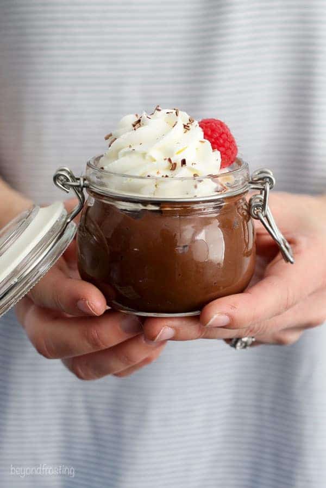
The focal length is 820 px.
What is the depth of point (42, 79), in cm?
57.7
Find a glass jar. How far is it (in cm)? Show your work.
Pixel: (167, 239)
Endpoints: (77, 247), (271, 229)
Apparent size = sqrt((271 - 77)^2 + (247 - 229)^2) = 195 px
Physical size ≈ 10.0 cm
Depth = focal length * physical size / apparent size = 820 * 10.0 / 195 = 42.1 cm
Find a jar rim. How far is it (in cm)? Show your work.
Pixel: (136, 177)
Endpoints: (86, 167), (248, 169)
Apparent size = sqrt((248 - 86)^2 + (169 - 167)^2) = 162 px
Physical size ≈ 8.7 cm
Depth = focal length * physical size / apparent size = 820 * 8.7 / 162 = 44.0 cm
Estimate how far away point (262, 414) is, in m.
0.63
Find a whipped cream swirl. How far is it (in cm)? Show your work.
Pixel: (161, 156)
Endpoints: (107, 149), (219, 162)
Apparent size = sqrt((219 - 107)^2 + (162 - 149)^2) = 113 px
Physical size ≈ 5.9 cm
Depth = focal length * physical size / apparent size = 820 * 5.9 / 113 = 42.8 cm
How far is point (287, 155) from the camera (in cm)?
59.3
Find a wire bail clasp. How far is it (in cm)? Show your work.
Pixel: (264, 210)
Endpoints: (254, 171), (286, 261)
Apparent size = sqrt((286 - 254)^2 + (261 - 171)^2) = 96 px
Physical size ≈ 5.2 cm
Depth = focal length * physical size / apparent size = 820 * 5.2 / 96 = 44.4 cm
